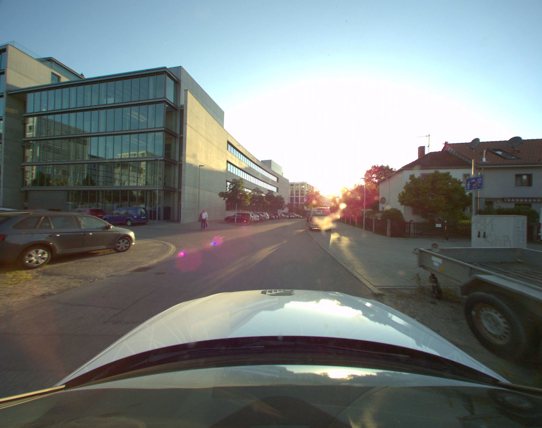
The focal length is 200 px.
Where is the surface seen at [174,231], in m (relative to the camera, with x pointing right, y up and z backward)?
(-7.95, -1.46, -16.14)

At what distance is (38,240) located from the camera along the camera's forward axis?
5.31m

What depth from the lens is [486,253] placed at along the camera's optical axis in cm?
367

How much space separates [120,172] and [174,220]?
29.5 feet

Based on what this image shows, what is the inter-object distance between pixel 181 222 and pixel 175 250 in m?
15.6

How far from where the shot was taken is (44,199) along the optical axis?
2805cm

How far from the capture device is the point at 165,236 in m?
13.1

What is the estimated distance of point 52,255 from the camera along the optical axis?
5.68 m

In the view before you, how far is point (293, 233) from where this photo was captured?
15.2 m

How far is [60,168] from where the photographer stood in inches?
1082

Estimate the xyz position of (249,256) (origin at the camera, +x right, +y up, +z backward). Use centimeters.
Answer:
(-87, -153, -713)

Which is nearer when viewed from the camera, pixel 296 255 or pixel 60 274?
pixel 60 274

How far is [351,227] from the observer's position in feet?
67.7

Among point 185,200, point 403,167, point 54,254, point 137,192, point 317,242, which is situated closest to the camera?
point 54,254

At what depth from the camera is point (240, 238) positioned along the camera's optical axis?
12.6 m

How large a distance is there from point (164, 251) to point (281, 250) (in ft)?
15.7

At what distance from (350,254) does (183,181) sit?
20.9m

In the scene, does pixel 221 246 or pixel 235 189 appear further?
pixel 235 189

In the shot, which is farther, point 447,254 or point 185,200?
point 185,200

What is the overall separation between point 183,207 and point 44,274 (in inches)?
738

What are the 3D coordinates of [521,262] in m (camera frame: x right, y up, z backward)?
(4.27, -0.85, -3.51)

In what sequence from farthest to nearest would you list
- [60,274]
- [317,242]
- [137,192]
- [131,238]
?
1. [137,192]
2. [317,242]
3. [131,238]
4. [60,274]

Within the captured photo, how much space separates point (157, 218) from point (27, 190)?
72.9 ft
